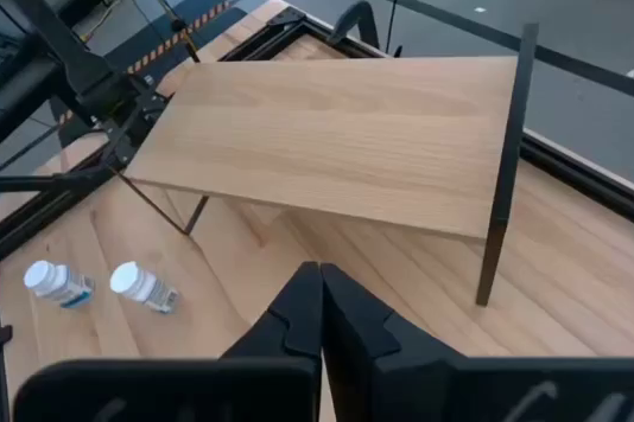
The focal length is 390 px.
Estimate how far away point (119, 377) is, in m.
0.034
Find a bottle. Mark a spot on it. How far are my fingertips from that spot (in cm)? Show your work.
Where the fingertips would meet: at (322, 276), depth ~ 10.9 cm
Bottle: at (57, 285), depth ~ 52.3 cm
Forward = object depth - fingertip depth = 52.3 - 10.9 = 41.4 cm
Right of the fingertips ~ -32.2 cm
Down from the fingertips ~ 8.3 cm
Distance = sqrt(forward**2 + right**2 + down**2) = sqrt(41.4**2 + (-32.2)**2 + 8.3**2) = 53.1 cm
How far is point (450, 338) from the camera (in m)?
0.387
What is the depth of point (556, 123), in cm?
139.6
